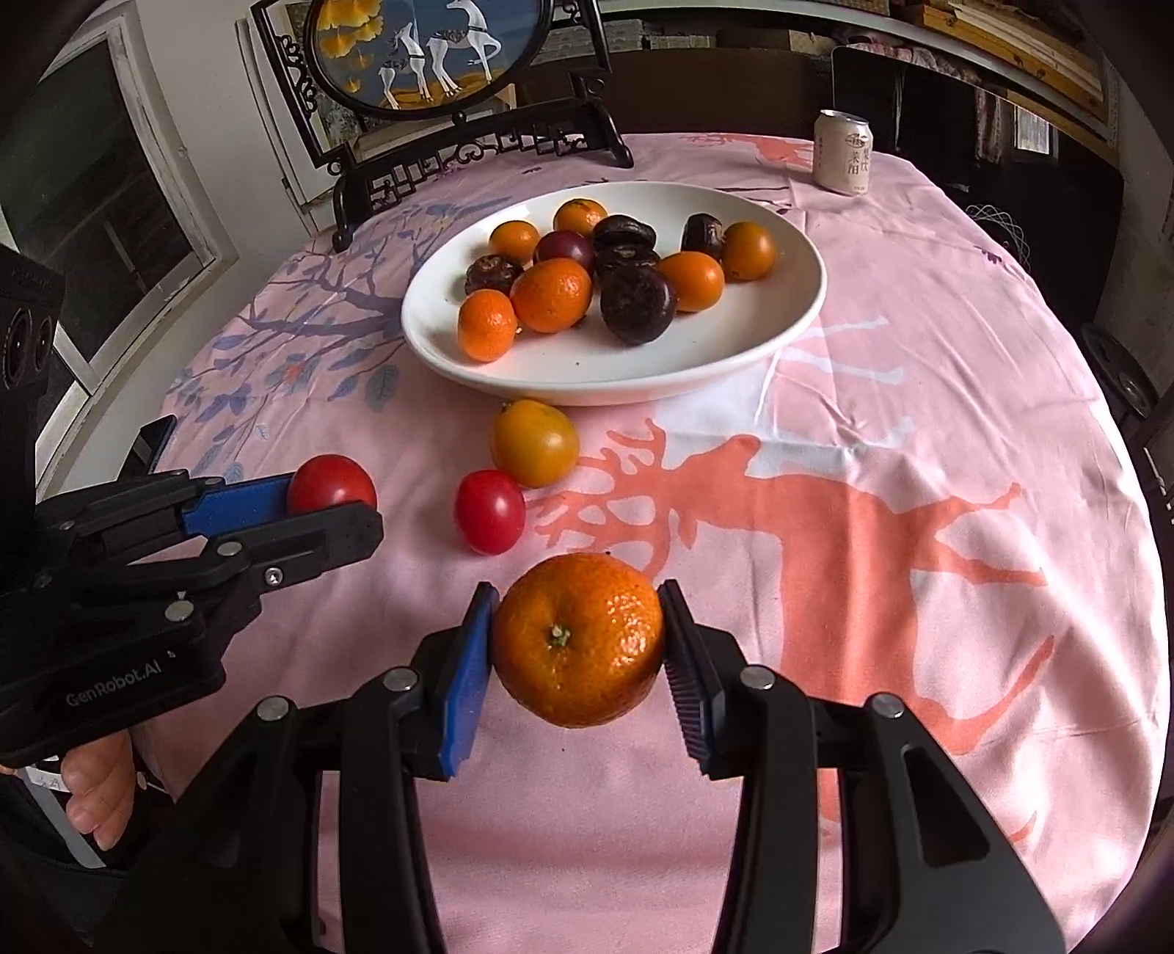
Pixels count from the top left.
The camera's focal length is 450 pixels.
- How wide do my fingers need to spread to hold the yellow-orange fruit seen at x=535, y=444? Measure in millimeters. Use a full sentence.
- To grasp the yellow-orange fruit seen at x=535, y=444, the gripper must open about 36 mm.
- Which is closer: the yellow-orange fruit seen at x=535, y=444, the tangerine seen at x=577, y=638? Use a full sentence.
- When the yellow-orange fruit seen at x=535, y=444 and the tangerine seen at x=577, y=638 are compared by distance to the camera, the closer is the tangerine.
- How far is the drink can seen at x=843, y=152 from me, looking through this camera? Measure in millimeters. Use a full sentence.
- Seen from the camera, the drink can seen at x=843, y=152 lies at a depth of 305 mm.
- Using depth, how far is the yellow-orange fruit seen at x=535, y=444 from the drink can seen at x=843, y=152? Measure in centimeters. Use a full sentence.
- The straight-line distance between the yellow-orange fruit seen at x=535, y=444 and the drink can seen at x=843, y=152 is 44.1 cm.
